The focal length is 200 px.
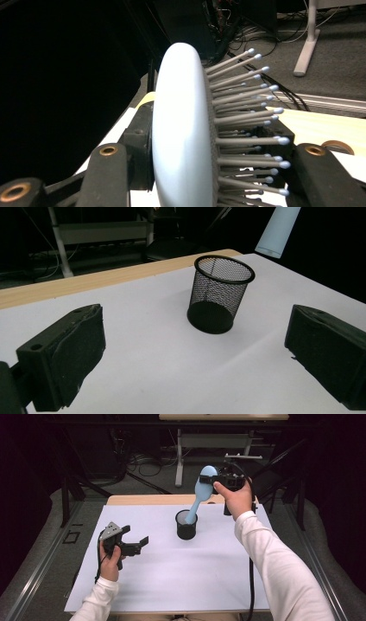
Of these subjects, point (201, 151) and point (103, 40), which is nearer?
point (201, 151)

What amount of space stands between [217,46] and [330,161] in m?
1.74

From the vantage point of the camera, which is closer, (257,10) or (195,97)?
(195,97)

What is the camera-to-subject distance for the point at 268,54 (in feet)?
5.17

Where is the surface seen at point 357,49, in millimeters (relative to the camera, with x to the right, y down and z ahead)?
(1116, -345, 1281)

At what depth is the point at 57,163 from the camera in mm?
1130

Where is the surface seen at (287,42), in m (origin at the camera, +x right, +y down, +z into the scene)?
(0.830, -0.485, 1.588)

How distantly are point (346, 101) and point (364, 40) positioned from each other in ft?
1.83

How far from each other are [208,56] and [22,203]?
1.75 metres

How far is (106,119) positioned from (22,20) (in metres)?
0.73

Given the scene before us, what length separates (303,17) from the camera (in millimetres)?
1716

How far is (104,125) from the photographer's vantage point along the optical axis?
55.06 inches

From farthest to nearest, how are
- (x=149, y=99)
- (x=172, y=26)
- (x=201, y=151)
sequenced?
1. (x=172, y=26)
2. (x=149, y=99)
3. (x=201, y=151)

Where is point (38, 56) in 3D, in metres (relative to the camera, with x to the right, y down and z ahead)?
(-0.718, -0.235, 0.992)

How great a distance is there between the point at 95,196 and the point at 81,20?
4.415ft

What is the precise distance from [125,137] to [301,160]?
2.43 inches

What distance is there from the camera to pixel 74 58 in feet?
3.79

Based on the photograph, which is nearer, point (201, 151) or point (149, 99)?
point (201, 151)

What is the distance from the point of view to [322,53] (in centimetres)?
137.0

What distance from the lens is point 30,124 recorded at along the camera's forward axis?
993mm

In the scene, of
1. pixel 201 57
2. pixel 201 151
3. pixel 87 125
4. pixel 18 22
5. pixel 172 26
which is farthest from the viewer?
pixel 201 57

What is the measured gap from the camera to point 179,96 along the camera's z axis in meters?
0.07

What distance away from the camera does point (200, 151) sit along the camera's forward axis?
0.06m
